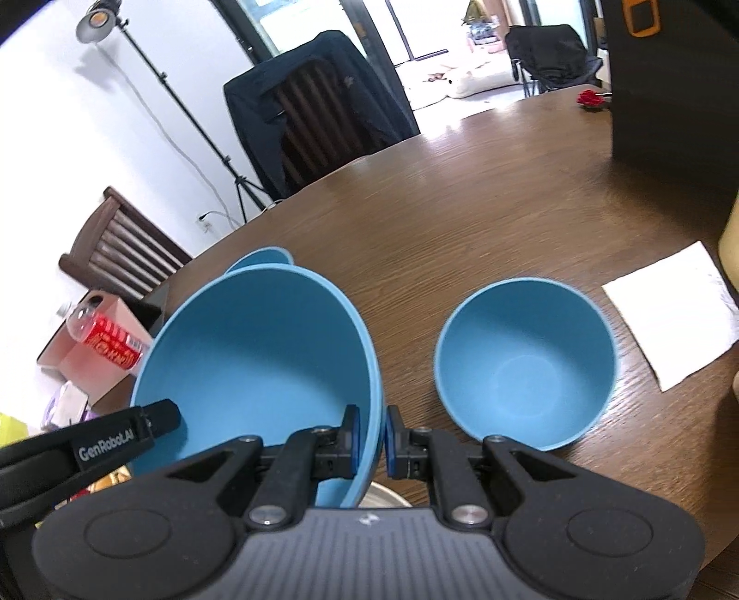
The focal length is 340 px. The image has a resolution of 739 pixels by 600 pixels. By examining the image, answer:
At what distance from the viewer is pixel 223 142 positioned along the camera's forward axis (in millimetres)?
1411

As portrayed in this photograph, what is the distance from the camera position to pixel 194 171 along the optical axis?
5.168ft

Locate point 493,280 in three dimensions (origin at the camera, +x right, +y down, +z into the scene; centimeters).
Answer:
(13.7, -5.9, 37.0)

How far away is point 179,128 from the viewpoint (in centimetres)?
125.1

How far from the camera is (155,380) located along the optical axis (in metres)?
0.156

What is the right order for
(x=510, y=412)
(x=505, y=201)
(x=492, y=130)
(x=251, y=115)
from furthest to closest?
1. (x=251, y=115)
2. (x=492, y=130)
3. (x=505, y=201)
4. (x=510, y=412)

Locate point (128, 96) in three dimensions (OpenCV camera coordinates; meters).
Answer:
(-1.166, -1.132, 1.025)

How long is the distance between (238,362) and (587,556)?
183 mm

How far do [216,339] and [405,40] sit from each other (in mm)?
3865

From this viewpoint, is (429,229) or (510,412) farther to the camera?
(429,229)

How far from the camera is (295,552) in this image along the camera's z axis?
0.154ft

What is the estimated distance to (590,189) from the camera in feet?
1.238

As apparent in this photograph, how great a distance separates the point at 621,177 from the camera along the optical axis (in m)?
0.366

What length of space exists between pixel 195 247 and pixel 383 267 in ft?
4.189

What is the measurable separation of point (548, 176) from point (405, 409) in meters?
0.388

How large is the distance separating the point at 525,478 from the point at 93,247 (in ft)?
3.708

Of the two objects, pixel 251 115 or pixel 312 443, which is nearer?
pixel 312 443

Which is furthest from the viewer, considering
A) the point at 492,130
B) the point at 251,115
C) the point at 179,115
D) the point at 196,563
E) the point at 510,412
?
the point at 179,115

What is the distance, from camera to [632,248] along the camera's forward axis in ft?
1.027

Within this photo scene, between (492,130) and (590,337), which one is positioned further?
(492,130)

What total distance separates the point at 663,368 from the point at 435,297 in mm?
266

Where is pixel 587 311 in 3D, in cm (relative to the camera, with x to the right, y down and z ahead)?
(17.6, -1.7, 24.1)

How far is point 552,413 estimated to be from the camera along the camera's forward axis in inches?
10.19
